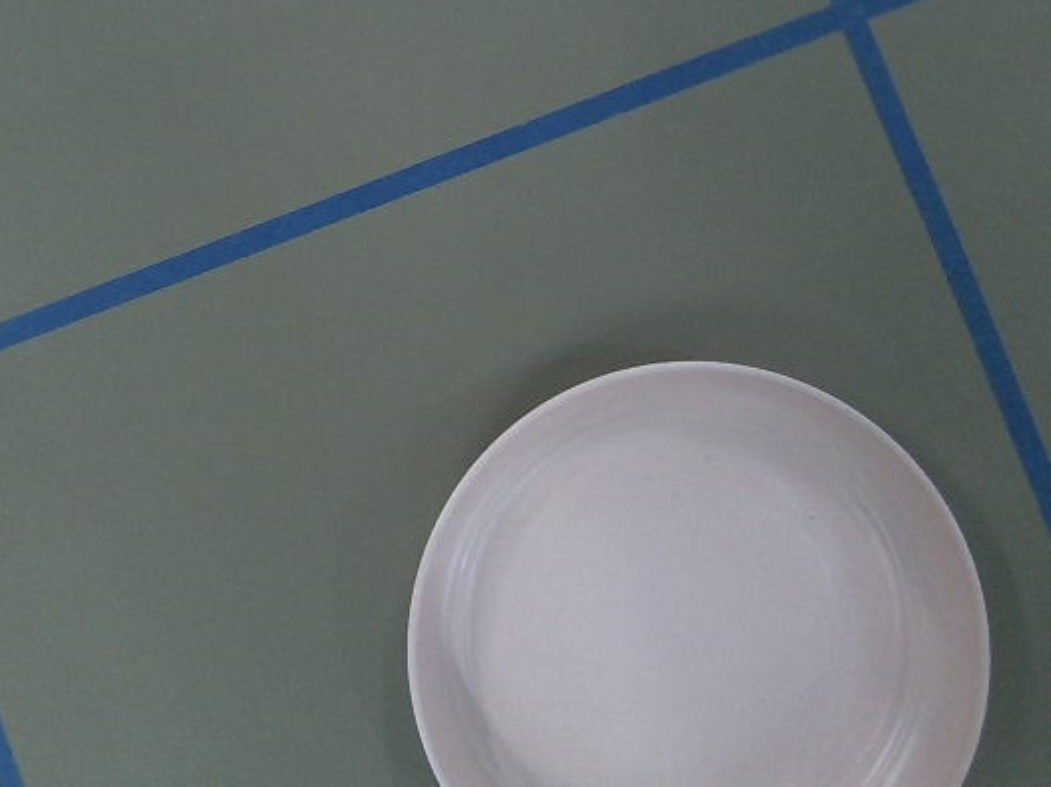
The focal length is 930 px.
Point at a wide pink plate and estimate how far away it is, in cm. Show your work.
Position in the image: (702, 582)
Opposite edges: (416, 576), (978, 576)
Span in the image = 978 − 416 = 562 px
Physical span ≈ 19.3 cm
Distance from the camera = focal length × physical span ÷ span in the image = 930 × 19.3 ÷ 562 = 31.9 cm
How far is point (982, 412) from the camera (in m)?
0.345
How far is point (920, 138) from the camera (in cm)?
35.0
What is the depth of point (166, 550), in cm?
35.3
